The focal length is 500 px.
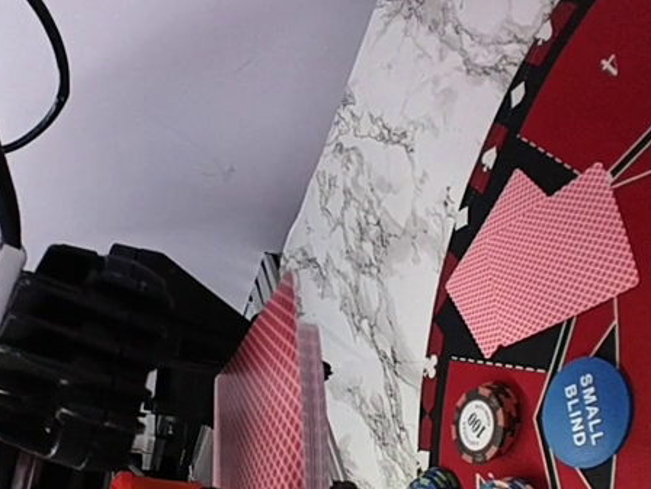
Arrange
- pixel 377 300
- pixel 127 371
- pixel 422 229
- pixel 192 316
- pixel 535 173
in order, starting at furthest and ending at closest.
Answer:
pixel 377 300 > pixel 422 229 > pixel 535 173 > pixel 192 316 > pixel 127 371

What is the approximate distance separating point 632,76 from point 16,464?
28.6 cm

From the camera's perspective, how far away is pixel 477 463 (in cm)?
23.1

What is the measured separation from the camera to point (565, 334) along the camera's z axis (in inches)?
8.57

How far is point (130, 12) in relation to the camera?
480 mm

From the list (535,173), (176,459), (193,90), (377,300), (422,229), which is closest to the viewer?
(535,173)

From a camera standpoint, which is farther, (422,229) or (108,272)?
(422,229)

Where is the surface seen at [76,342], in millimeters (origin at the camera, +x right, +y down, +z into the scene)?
(-35, 14, 64)

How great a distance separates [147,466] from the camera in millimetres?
1226

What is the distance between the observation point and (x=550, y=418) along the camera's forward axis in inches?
8.21

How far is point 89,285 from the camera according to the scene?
0.072 m

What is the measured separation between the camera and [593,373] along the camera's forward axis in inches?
7.63

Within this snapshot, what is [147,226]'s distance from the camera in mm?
639

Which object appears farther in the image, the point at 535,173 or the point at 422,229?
the point at 422,229

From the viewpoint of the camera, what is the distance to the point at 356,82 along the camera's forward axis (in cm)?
50.6

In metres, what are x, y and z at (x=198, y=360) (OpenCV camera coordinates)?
(-0.048, 0.044, 0.184)

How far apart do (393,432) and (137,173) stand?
44.4cm

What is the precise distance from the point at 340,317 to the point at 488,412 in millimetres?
222

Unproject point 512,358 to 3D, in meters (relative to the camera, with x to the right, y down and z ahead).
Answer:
(0.098, 0.058, 0.245)

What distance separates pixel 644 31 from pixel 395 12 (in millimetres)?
296

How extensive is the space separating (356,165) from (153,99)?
0.256 metres

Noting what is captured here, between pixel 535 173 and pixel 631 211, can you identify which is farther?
pixel 535 173

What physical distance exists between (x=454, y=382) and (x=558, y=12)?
0.224 meters
